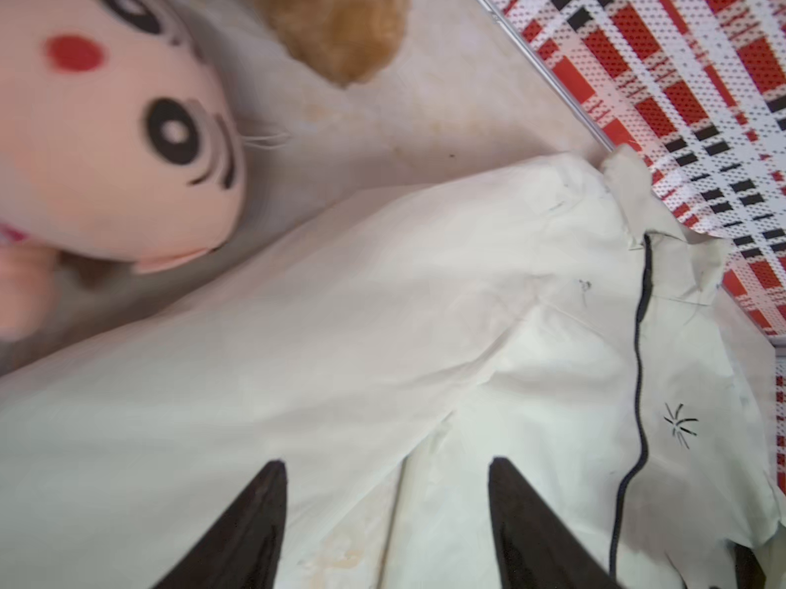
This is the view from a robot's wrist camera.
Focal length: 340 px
<question>whats the distance gripper tips -> the pink doll near (58, 138)
I need it in cm. No need to be exact.</question>
<answer>15 cm.</answer>
<question>The zipper near (648, 239), left or right of the fingertips, and how much? I need it in cm. No need to be exact.</question>
<answer>Right 31 cm.</answer>
